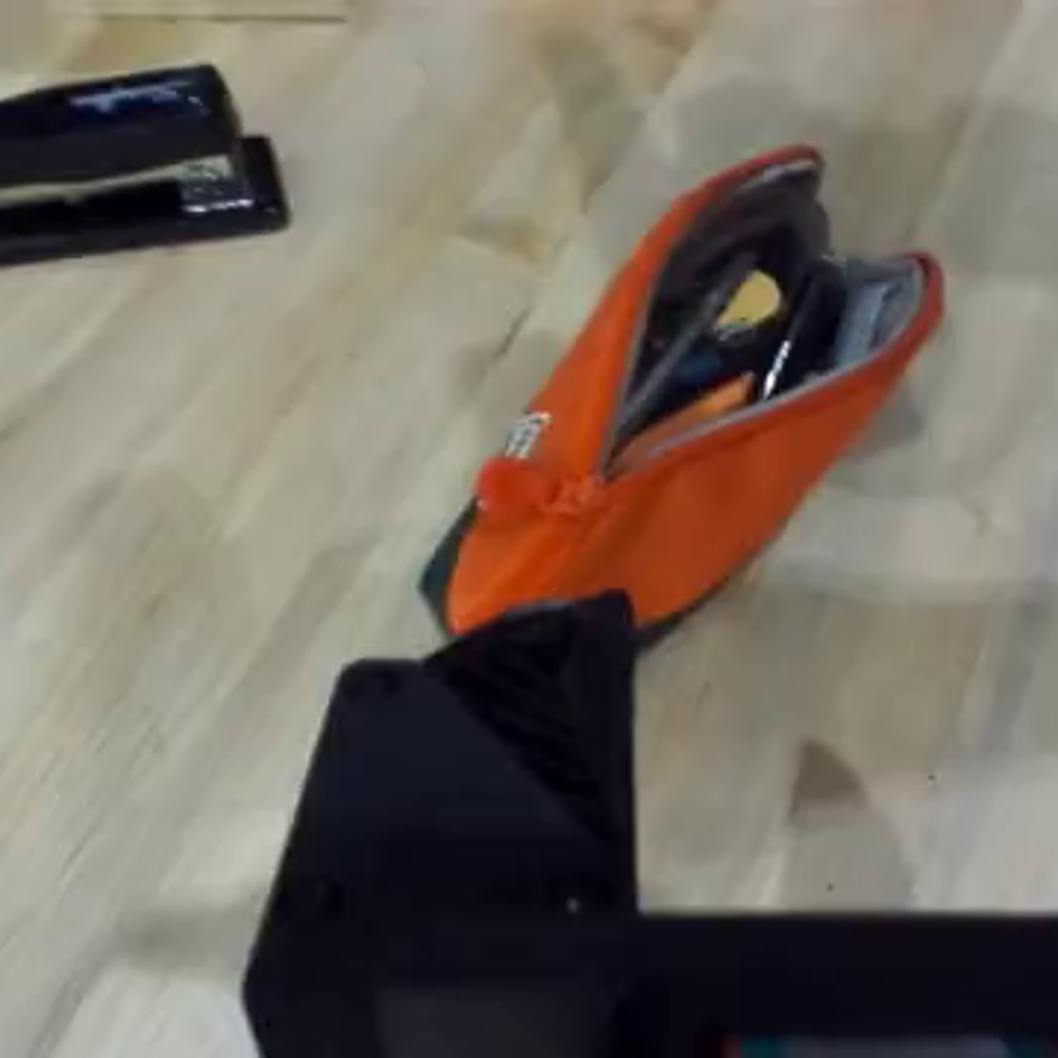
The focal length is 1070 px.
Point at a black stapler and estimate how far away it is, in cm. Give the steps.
Location: (95, 166)
Edges: (10, 101), (32, 261)
Apparent span = sqrt((32 - 10)**2 + (261 - 101)**2) = 162 px
Physical span ~ 6.1 cm
Distance from the camera = focal length * physical span / apparent span = 1070 * 6.1 / 162 = 40.3 cm
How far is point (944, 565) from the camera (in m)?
0.44
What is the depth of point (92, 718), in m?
0.36
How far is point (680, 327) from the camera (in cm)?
40.3
